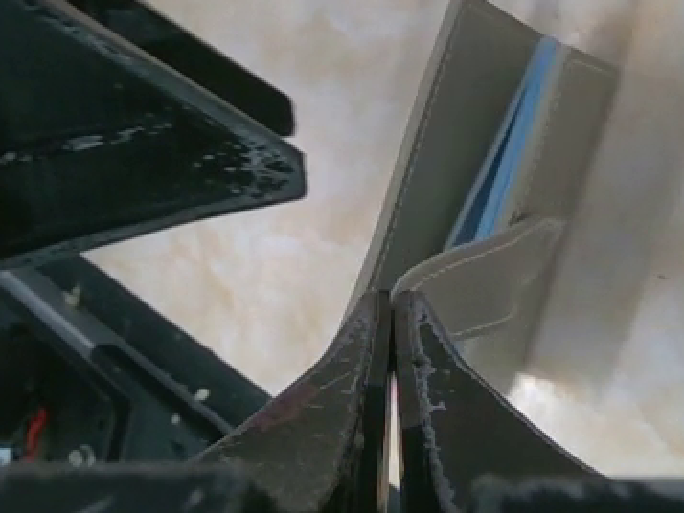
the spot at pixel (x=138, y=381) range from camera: 0.43 meters
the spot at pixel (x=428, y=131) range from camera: 0.20 meters
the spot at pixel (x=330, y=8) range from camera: 0.34 meters
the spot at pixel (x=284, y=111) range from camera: 0.27 meters
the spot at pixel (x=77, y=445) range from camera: 0.45 meters
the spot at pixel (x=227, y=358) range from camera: 0.38 meters
